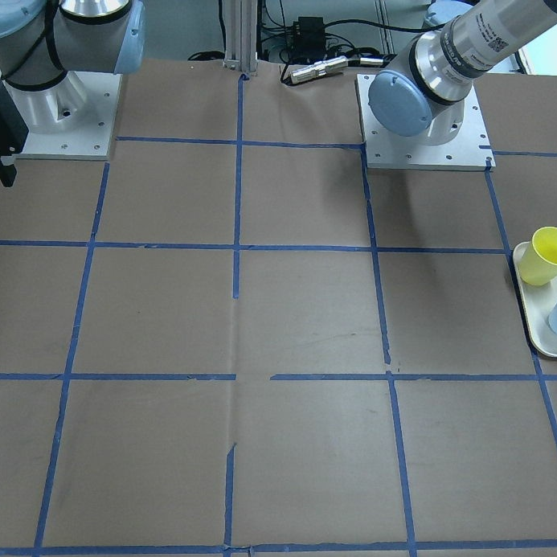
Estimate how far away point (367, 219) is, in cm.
101.3
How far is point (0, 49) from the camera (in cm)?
92.8
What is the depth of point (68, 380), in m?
0.836
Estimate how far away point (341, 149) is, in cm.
109.2
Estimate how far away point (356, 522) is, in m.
0.757
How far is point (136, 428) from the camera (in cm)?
80.5
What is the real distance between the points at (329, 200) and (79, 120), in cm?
50.7
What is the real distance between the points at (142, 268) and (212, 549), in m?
0.453
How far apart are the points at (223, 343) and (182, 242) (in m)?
0.208
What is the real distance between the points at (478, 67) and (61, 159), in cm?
73.8
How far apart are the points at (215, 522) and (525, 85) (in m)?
1.082
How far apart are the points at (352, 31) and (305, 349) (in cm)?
187.7
